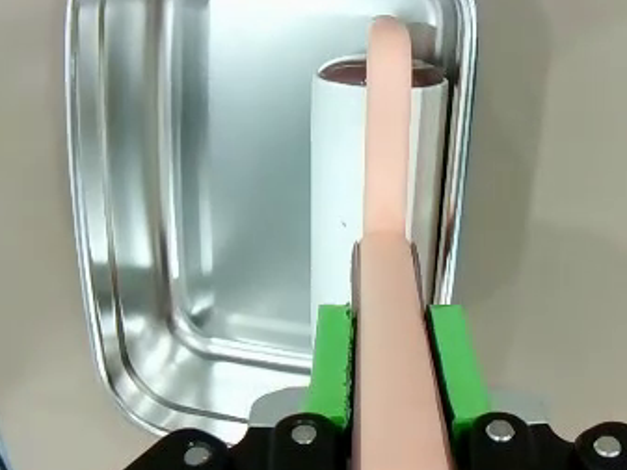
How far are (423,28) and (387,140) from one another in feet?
0.252

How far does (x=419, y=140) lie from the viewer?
18.8 centimetres

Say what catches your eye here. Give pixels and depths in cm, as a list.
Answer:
- small rectangular steel pan [136,192]: 25.7 cm

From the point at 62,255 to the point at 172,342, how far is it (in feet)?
0.225

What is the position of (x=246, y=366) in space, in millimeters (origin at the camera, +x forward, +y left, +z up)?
(285, 29, -56)

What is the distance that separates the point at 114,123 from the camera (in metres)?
0.232

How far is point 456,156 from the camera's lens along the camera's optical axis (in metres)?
0.183

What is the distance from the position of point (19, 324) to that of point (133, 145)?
0.137 m

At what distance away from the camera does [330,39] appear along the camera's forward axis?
0.237 meters

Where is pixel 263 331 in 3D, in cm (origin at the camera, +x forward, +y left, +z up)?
(28.7, 2.2, -4.1)

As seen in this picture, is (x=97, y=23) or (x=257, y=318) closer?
(x=97, y=23)

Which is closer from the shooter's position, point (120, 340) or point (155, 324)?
point (120, 340)

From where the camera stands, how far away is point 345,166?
0.629ft

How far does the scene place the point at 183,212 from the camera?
10.84 inches

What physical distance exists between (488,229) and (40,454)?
0.926 feet

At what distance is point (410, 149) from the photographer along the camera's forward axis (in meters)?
0.187

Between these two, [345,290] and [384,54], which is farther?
[345,290]

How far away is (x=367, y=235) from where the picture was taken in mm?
170
